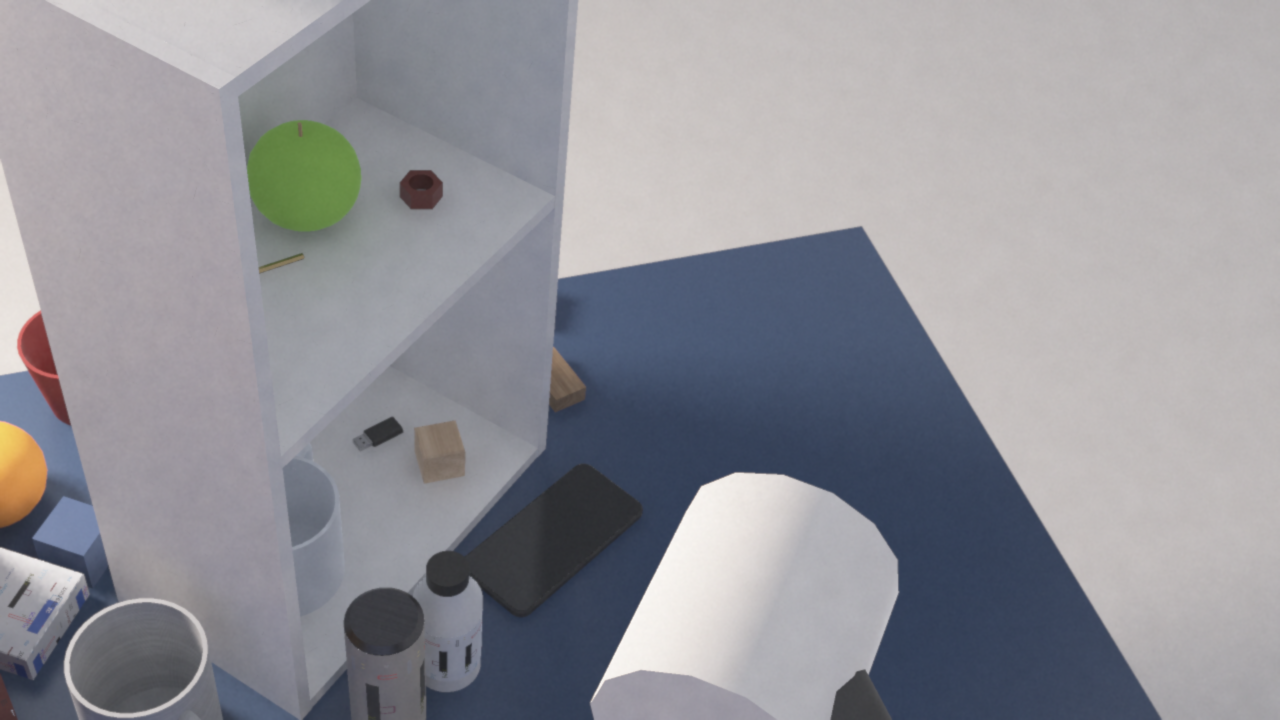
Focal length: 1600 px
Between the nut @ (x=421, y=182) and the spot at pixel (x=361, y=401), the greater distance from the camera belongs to the spot at pixel (x=361, y=401).
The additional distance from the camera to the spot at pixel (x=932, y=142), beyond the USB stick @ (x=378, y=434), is 1.38 m.
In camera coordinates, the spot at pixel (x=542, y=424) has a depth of 1.31 m.
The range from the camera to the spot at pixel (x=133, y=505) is 1.08 m.
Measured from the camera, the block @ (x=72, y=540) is 1.19 m away.
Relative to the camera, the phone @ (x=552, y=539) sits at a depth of 1.27 m.
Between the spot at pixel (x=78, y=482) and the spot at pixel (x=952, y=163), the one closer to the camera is the spot at pixel (x=78, y=482).
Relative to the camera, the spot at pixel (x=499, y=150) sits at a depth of 1.12 m.
